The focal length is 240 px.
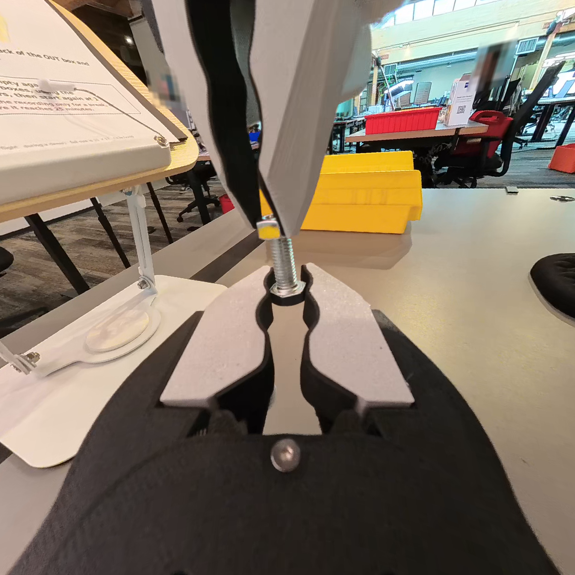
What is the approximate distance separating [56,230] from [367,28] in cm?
442.2

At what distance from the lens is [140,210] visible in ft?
0.82

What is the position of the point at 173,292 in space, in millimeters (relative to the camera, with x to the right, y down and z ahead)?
(-156, 7, 329)

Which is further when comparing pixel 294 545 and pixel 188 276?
pixel 188 276

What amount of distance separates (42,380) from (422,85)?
21.158ft

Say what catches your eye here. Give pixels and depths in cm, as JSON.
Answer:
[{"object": "nut", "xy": [287, 287], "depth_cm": 10.8}, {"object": "tabletop", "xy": [466, 295], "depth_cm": 27.1}, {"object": "upright bolt", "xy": [282, 261], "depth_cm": 10.4}]

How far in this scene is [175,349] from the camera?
0.08 metres

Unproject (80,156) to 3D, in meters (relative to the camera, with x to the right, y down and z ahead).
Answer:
(-0.143, -0.091, 0.167)

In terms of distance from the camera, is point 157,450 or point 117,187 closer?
point 157,450

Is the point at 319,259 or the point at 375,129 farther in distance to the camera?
the point at 375,129

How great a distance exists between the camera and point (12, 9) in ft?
0.70

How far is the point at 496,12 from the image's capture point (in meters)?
4.58

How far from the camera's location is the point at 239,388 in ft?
0.22

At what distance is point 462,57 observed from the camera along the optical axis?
4890 mm

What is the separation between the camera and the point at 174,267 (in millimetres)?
399

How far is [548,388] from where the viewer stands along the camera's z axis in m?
0.18

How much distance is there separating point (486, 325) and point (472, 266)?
115mm

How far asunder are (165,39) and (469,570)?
0.489 feet
